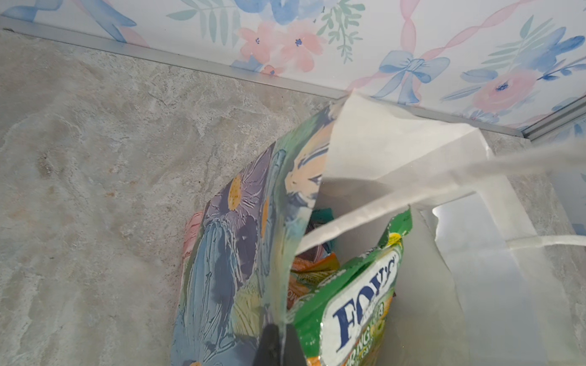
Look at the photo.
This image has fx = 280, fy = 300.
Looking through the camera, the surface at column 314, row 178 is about 4 inches away.
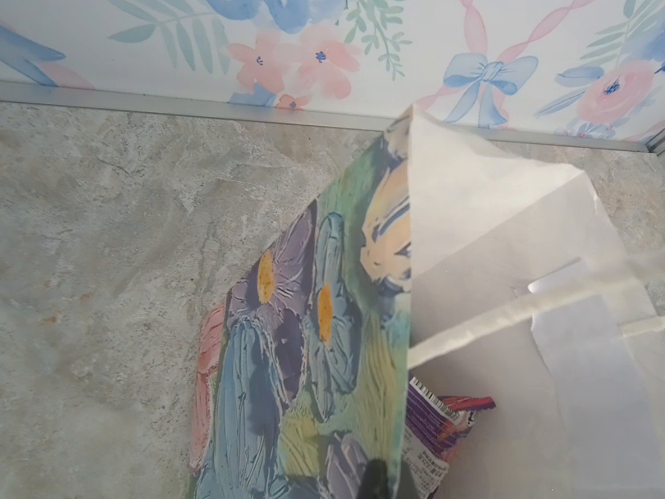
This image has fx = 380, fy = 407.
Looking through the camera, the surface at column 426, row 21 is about 17 inches away.
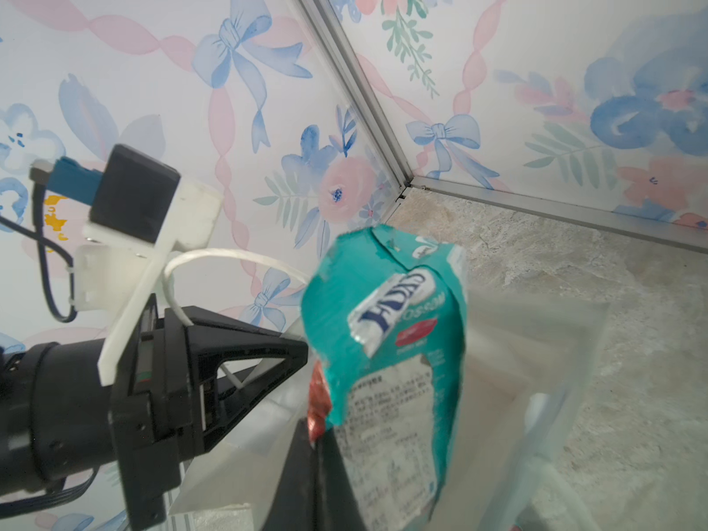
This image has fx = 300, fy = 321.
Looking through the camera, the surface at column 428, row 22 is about 15 inches away.
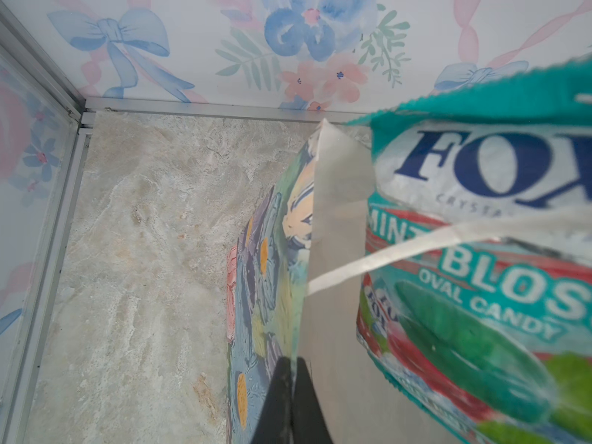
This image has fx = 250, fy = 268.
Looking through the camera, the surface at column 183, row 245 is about 14 inches away.
